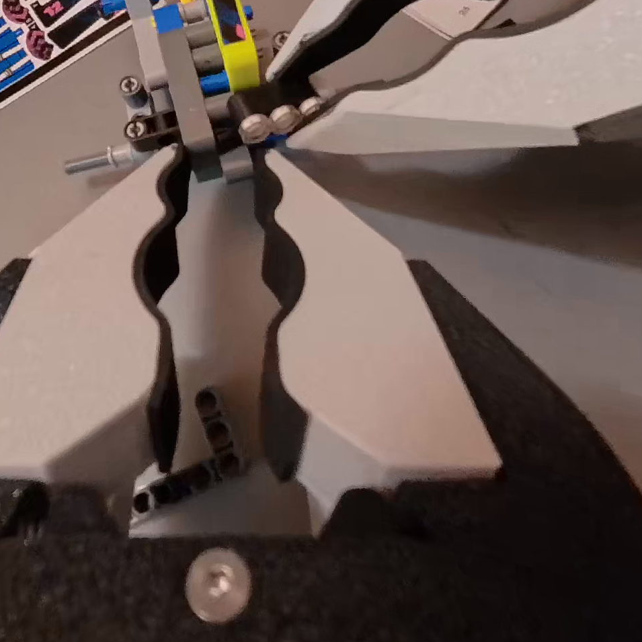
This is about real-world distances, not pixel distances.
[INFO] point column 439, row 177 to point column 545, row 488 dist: 11.4 cm.
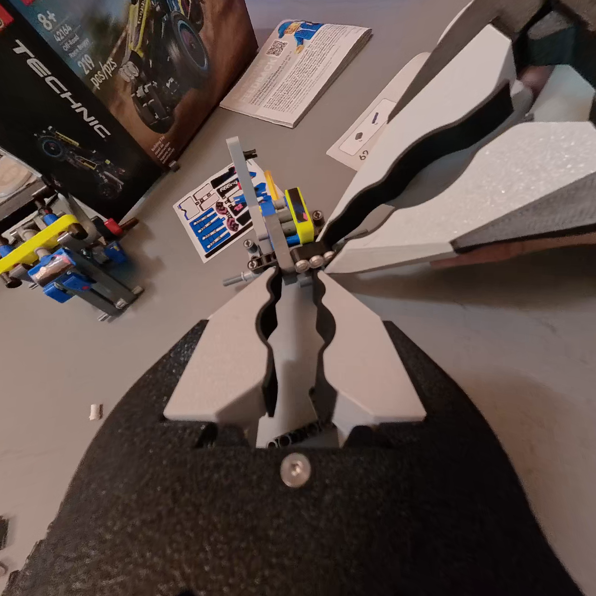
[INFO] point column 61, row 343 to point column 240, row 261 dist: 16.3 cm.
